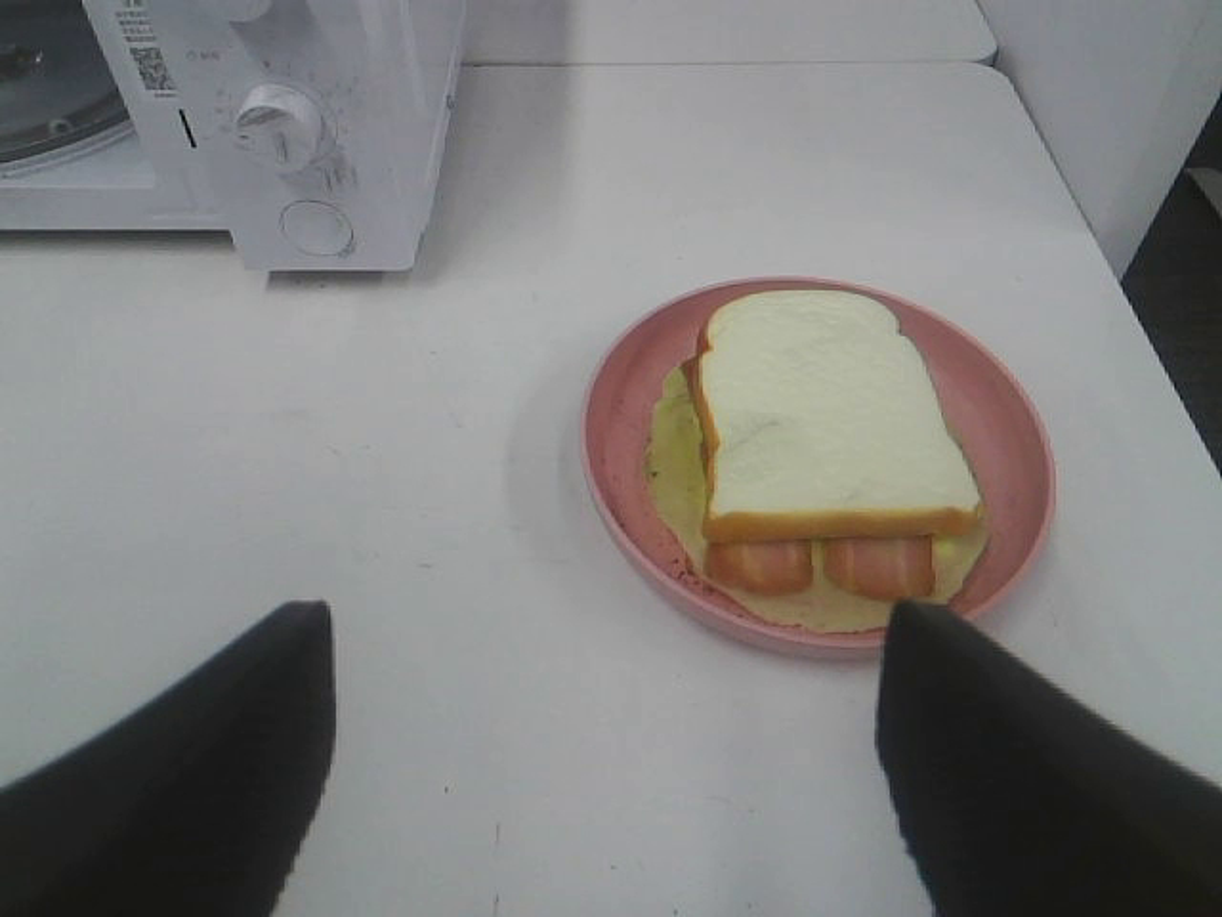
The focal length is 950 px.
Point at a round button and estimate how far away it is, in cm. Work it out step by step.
Position in the image: (316, 228)
Opposite edges: (281, 228), (350, 228)
Apparent span = 350 - 281 = 69 px
Physical span ≈ 3.6 cm
Distance = focal length · physical span / apparent span = 950 · 3.6 / 69 = 49.6 cm
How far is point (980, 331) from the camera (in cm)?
51.7
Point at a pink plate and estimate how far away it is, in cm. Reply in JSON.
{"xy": [999, 428], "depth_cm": 45.0}
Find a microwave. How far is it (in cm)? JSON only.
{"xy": [273, 123], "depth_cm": 43.3}
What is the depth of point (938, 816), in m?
0.105
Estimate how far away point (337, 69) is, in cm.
43.1
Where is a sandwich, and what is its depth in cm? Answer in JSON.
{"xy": [812, 486], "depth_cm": 38.5}
